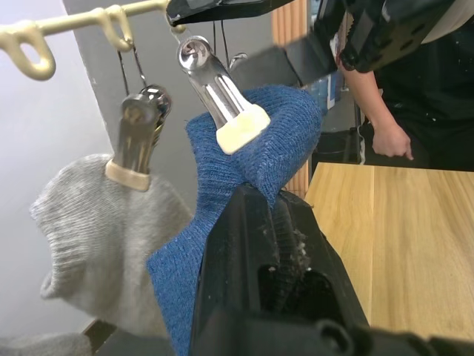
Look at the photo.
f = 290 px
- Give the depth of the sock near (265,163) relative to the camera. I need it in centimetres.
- about 8.7 centimetres
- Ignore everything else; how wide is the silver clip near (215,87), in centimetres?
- about 1.4 centimetres
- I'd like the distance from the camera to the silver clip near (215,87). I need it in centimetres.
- about 11.1 centimetres
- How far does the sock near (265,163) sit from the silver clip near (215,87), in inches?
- about 1.6 inches
